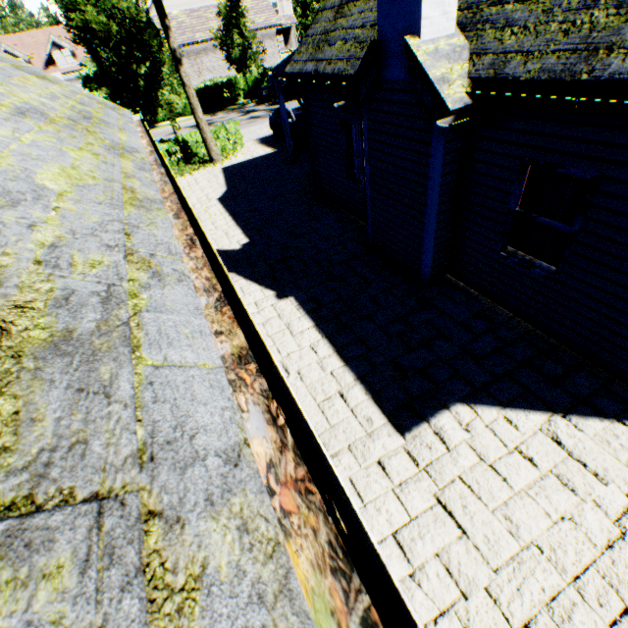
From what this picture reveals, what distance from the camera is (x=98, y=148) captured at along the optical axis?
3.18 meters

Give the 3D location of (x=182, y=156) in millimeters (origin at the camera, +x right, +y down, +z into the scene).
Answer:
(-7178, -8566, 17078)

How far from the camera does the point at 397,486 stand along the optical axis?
3904 mm

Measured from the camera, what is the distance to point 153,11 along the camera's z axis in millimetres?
32000

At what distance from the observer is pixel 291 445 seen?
112cm

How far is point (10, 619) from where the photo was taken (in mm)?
466

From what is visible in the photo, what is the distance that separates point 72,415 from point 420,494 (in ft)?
13.3

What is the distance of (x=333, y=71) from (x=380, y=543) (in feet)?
28.6

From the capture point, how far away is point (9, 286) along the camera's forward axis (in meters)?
1.04

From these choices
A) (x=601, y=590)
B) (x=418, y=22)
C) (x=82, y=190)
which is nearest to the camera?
(x=82, y=190)

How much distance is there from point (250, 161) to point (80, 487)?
16813 millimetres

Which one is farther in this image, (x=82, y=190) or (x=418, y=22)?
(x=418, y=22)

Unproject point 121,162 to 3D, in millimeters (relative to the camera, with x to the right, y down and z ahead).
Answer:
(-1911, -1502, 3111)

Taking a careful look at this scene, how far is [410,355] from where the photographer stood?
5.32 metres

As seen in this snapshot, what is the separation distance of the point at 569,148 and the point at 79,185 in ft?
16.7

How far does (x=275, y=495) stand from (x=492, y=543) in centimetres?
362

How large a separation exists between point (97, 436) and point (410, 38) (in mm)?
5711

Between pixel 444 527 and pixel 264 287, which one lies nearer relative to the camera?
pixel 444 527

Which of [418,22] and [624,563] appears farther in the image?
[418,22]

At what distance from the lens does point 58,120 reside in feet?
11.4

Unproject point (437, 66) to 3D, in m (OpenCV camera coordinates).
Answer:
(1.68, -3.37, 4.27)

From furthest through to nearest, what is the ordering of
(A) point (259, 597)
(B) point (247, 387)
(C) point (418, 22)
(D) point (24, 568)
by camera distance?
(C) point (418, 22) → (B) point (247, 387) → (A) point (259, 597) → (D) point (24, 568)

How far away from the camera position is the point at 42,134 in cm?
271
